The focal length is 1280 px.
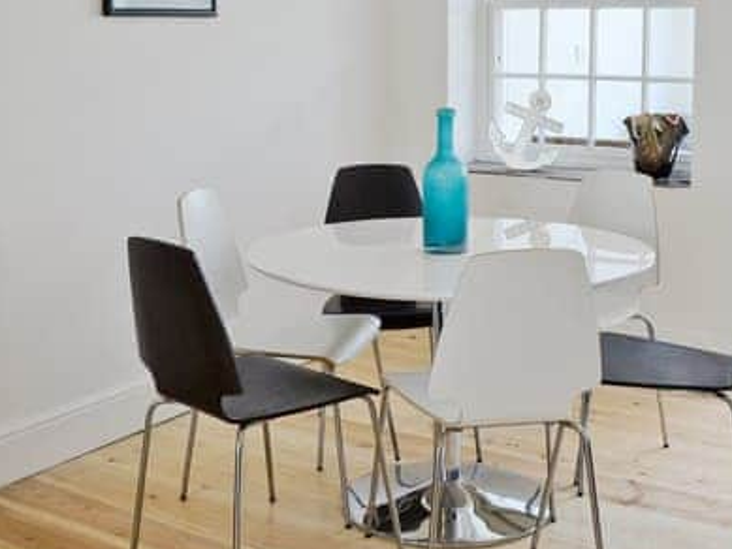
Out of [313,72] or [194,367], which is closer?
[194,367]

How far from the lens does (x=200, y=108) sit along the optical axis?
4443 mm

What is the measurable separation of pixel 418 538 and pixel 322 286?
822 millimetres

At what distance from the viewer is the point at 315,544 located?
342 centimetres

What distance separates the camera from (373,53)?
5429mm

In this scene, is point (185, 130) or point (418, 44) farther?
point (418, 44)

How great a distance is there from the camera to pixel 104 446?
417 centimetres

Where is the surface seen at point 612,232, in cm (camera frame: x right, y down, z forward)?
(76, -13, 401)

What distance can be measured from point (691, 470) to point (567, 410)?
1129 mm

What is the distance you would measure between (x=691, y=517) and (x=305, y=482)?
1.10 m

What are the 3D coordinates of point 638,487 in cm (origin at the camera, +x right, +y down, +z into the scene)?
(79, 62, 381)

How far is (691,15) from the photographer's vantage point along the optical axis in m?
5.16

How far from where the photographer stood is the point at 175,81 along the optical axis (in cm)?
432

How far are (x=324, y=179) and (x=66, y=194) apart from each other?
1462 mm

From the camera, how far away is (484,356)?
285 centimetres

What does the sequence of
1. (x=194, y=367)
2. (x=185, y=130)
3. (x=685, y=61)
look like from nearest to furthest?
1. (x=194, y=367)
2. (x=185, y=130)
3. (x=685, y=61)

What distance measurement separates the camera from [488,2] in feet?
18.3

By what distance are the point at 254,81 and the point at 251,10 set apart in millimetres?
263

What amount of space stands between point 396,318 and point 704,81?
1.67 meters

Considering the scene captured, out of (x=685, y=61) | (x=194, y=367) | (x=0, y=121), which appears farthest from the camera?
(x=685, y=61)

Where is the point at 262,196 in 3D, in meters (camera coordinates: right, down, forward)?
(-0.39, -0.29, 4.83)

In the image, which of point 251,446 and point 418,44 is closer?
point 251,446

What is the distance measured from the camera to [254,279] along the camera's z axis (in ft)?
16.1
